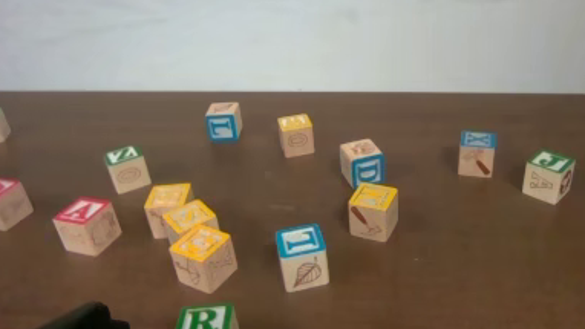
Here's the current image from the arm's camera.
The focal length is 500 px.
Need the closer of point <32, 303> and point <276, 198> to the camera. Point <32, 303>
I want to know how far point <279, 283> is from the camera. Approx. 35 cm
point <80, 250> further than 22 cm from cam Yes
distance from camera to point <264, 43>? Approx. 63 cm
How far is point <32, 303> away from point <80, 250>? Approx. 5 cm
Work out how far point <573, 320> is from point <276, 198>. Approx. 25 cm
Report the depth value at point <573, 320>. Approx. 29 cm
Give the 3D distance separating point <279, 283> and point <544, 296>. Approx. 18 cm
